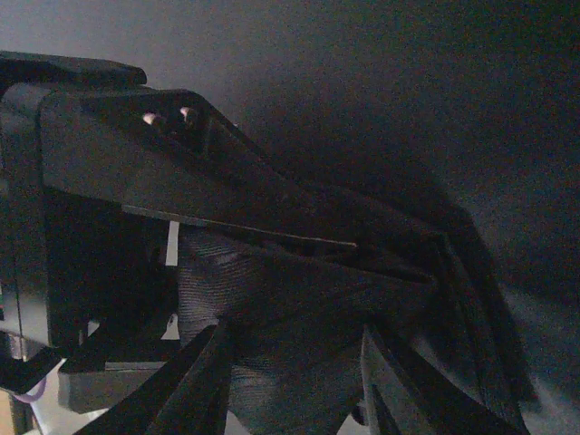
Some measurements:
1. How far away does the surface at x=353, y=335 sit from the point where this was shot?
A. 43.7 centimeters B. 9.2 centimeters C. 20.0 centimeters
B
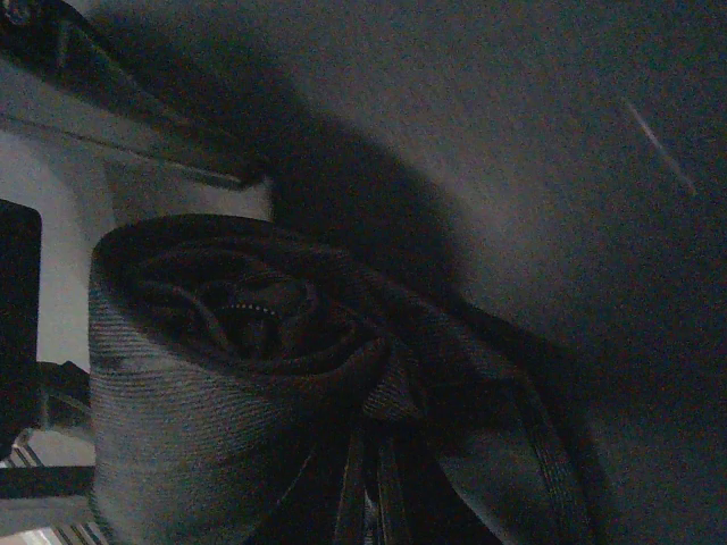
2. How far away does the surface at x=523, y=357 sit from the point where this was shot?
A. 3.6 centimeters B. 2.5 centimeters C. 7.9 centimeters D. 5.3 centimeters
C
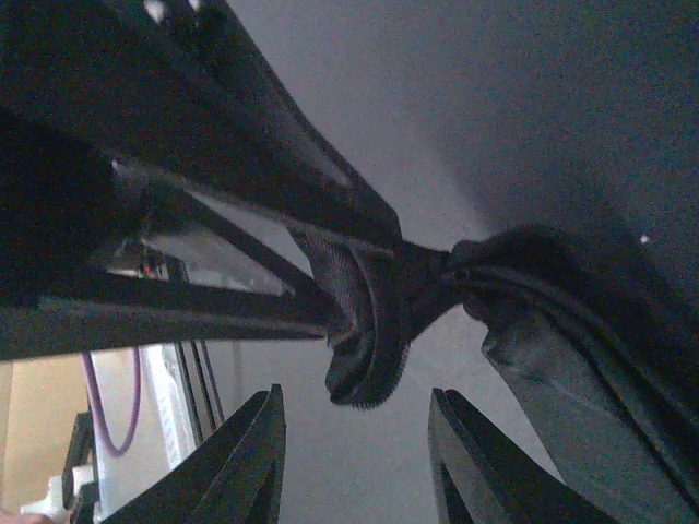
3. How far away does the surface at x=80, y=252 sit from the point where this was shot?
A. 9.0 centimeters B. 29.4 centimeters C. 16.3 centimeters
A
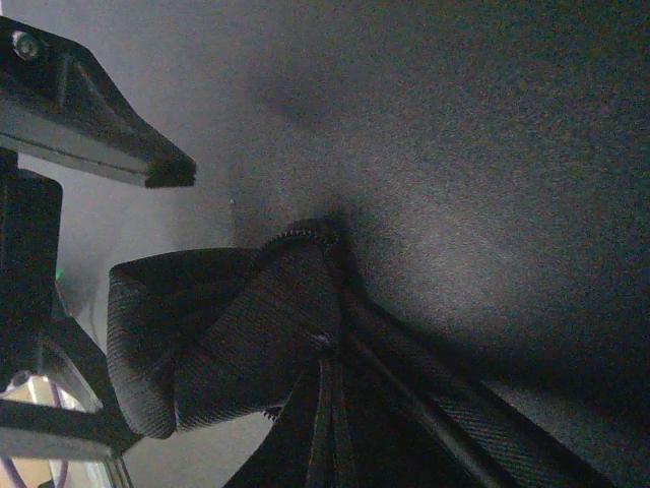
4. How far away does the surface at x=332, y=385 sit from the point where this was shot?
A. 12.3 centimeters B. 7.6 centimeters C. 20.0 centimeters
B
